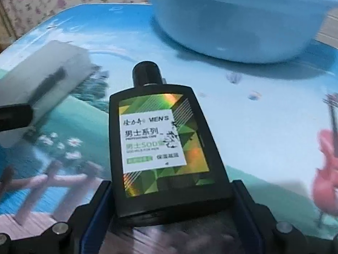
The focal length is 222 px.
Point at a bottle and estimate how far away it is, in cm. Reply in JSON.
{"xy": [163, 149], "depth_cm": 11.0}
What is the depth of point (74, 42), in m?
0.254
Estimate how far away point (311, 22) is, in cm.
14.7
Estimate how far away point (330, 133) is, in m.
0.147
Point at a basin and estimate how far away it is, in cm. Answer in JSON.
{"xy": [231, 23], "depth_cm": 15.2}
